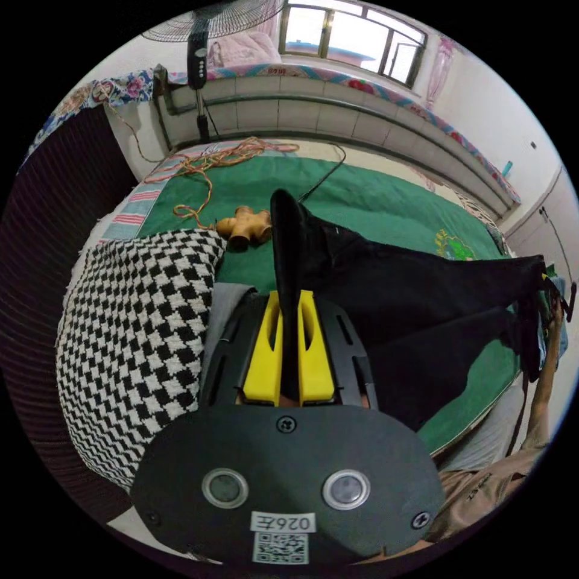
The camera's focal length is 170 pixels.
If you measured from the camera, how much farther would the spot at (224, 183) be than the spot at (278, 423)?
28.4 cm
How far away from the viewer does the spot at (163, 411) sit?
10.1 cm
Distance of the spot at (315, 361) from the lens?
7.4 cm
